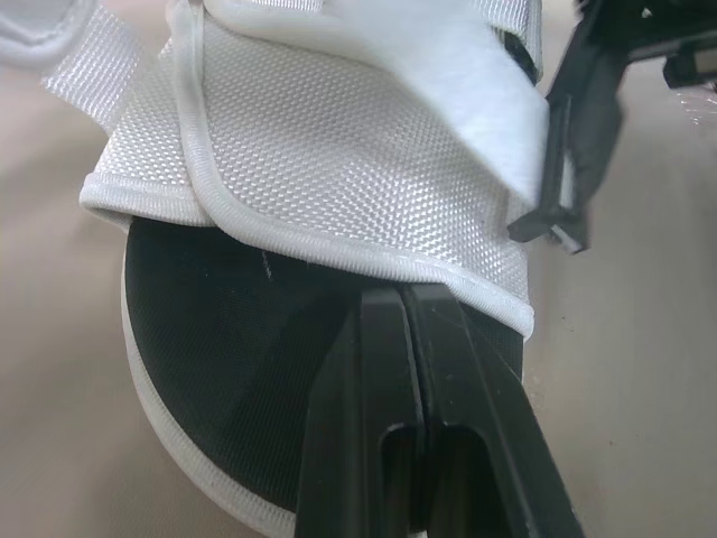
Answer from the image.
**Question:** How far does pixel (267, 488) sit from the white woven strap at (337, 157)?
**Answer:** 0.070 metres

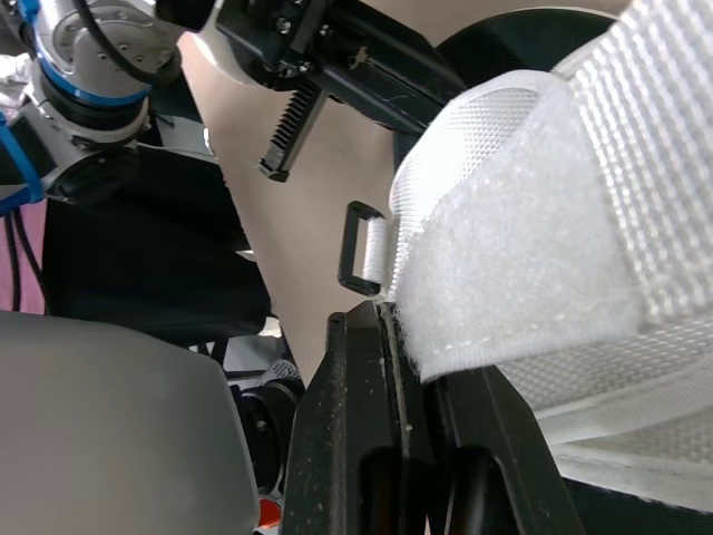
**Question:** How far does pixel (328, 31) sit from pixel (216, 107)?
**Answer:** 0.209 metres

